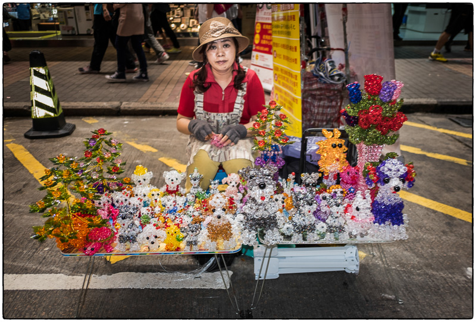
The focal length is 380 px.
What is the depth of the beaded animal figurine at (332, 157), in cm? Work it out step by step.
Opposite edges: (325, 128), (334, 184)
Actual size ≈ 35.0 cm
Size in pixels = sqrt((334 - 325)^2 + (184 - 128)^2) = 57 px
Distance from the camera = focal length * actual size / size in pixels = 380 * 35.0 / 57 = 233.3 cm
